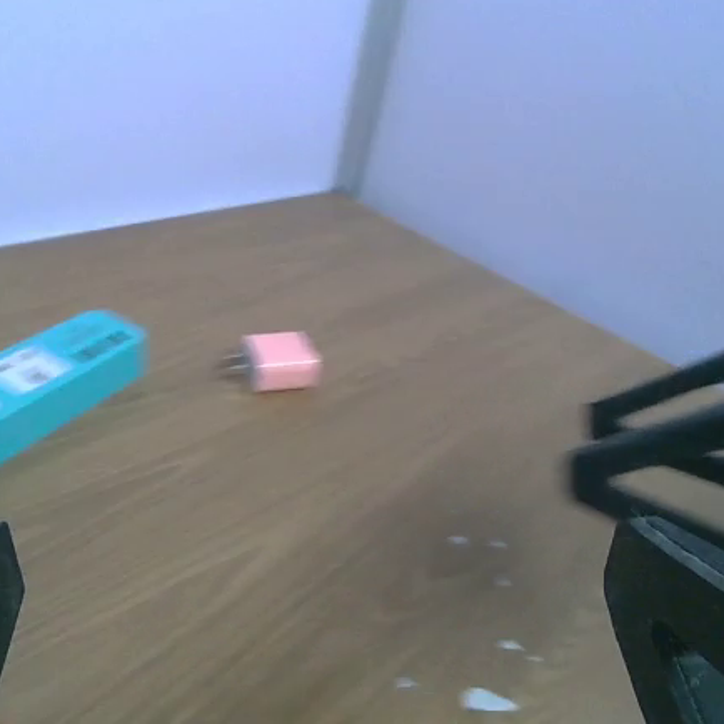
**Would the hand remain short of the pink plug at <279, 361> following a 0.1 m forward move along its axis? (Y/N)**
Y.

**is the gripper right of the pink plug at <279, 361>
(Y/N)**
Y.

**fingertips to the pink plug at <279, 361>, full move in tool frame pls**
Left 0.020 m, then down 0.136 m, then forward 0.316 m.

